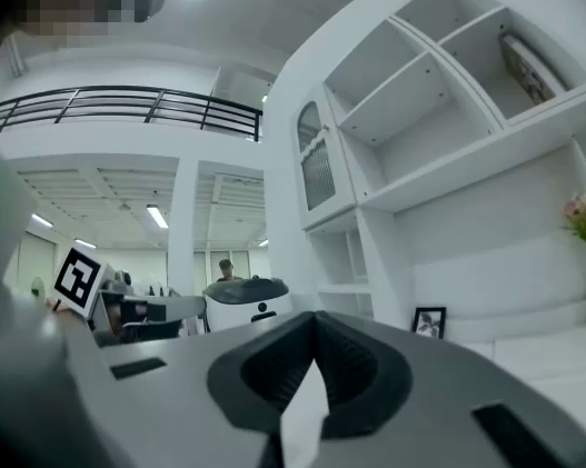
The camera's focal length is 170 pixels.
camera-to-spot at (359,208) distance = 1.6 ft.
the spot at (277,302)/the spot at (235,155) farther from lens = The spot at (235,155).
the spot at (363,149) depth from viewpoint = 1.9 ft.
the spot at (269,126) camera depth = 6.5 ft.
